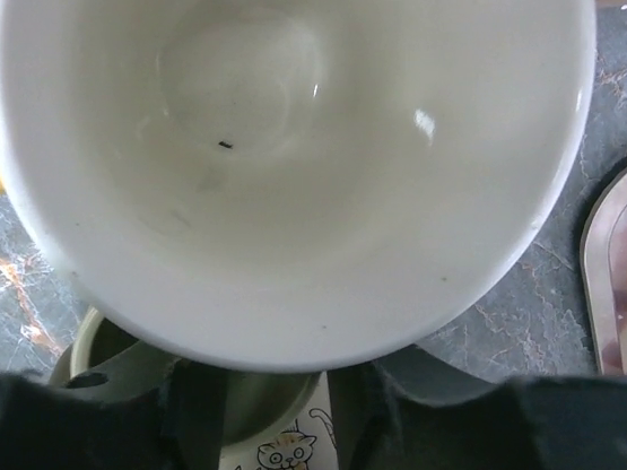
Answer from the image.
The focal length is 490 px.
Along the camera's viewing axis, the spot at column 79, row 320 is 17.0cm out.
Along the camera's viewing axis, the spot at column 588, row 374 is 24.7cm out.
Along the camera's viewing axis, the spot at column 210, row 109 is 15.0cm out.
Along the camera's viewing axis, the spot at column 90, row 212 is 7.0cm out.
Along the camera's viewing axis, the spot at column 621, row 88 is 19.5cm out.
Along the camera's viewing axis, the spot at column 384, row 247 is 9.6cm out.
